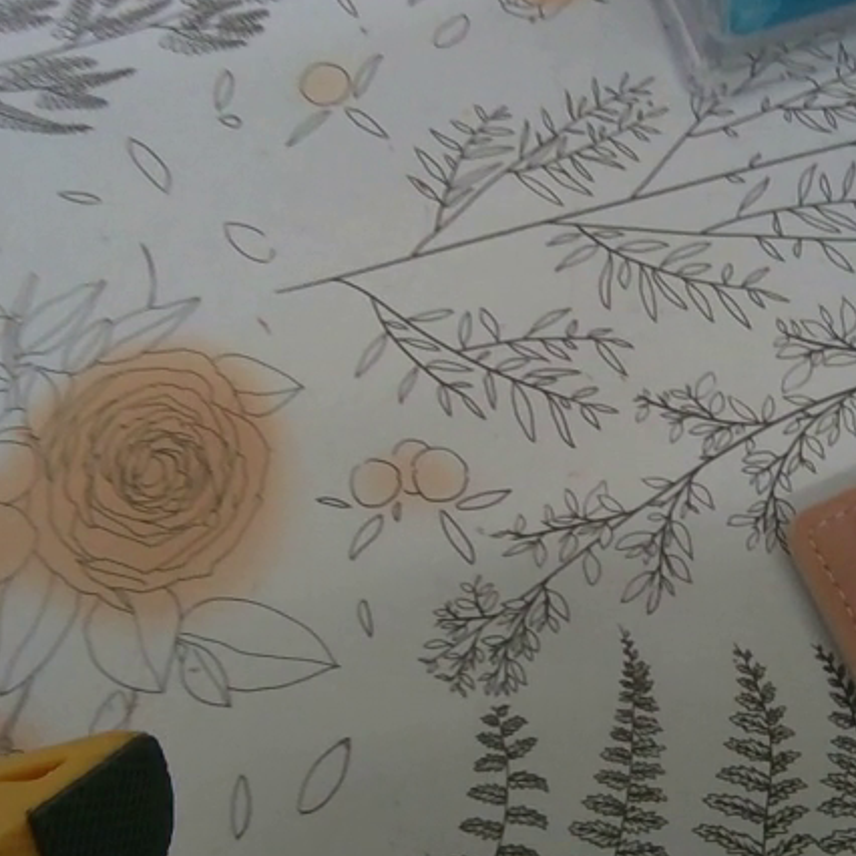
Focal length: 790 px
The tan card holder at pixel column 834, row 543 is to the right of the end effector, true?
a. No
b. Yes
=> b.
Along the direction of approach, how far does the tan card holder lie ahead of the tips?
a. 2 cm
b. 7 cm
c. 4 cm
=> c.
